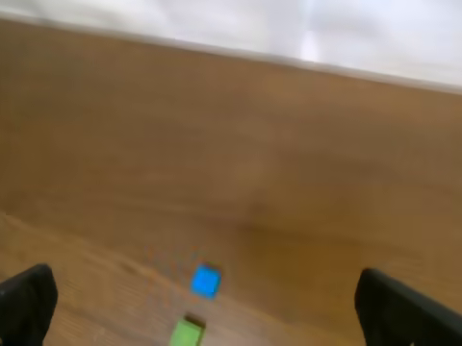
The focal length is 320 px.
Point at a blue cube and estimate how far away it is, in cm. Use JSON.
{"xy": [207, 279], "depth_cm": 35.3}
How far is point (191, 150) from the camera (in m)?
0.468
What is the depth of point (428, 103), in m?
0.457
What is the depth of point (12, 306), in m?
0.077
